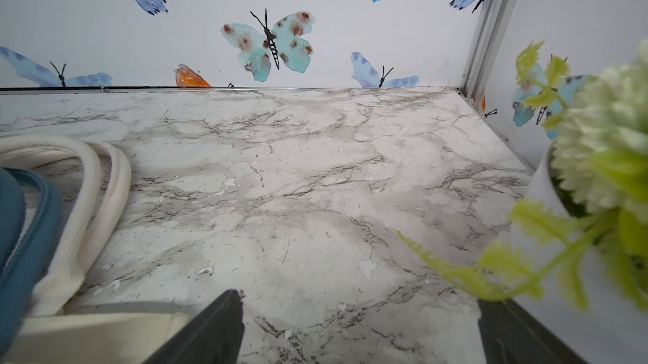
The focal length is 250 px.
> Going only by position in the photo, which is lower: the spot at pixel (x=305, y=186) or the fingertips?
In the photo, the fingertips appear lower than the spot at pixel (x=305, y=186).
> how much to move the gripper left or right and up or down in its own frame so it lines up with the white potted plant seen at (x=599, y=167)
Shift 7.7 centimetres to the right and 5.1 centimetres up.
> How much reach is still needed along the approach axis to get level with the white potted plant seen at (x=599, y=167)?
That'd be 0.9 centimetres.
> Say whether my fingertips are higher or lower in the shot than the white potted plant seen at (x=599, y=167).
In the shot, the fingertips appear lower than the white potted plant seen at (x=599, y=167).
